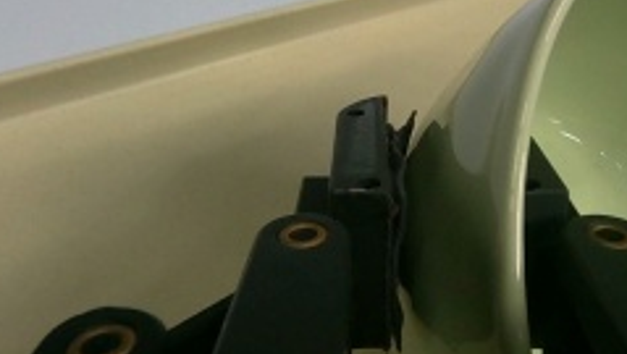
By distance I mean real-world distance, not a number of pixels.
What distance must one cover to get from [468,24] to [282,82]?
9.8 cm

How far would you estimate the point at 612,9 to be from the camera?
0.459 feet

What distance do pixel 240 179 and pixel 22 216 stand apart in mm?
58

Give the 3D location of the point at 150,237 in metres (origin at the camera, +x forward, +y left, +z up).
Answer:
(0.162, 0.044, -0.016)

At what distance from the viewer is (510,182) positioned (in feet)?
0.24

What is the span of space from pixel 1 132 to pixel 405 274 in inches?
4.75

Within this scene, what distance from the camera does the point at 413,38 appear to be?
228 millimetres

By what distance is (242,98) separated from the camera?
0.19m

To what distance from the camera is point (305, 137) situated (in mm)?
191

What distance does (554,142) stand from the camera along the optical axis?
17.0 centimetres

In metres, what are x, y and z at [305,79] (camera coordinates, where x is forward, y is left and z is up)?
(0.201, 0.002, 0.034)

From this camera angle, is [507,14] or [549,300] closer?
[549,300]

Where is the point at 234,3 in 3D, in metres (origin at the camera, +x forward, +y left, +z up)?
(0.210, 0.029, 0.064)

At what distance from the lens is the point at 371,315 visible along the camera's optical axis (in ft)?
0.27

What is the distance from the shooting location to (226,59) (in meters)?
0.19

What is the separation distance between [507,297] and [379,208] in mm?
21

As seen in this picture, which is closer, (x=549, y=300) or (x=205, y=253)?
(x=549, y=300)

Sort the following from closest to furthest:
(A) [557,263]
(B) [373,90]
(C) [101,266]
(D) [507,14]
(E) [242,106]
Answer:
(A) [557,263] → (C) [101,266] → (E) [242,106] → (B) [373,90] → (D) [507,14]

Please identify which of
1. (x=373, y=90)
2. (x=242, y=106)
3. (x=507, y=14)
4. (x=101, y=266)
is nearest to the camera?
(x=101, y=266)

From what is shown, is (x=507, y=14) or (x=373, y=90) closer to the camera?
(x=373, y=90)

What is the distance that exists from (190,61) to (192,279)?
0.227 feet

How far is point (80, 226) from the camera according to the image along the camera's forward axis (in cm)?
15.7
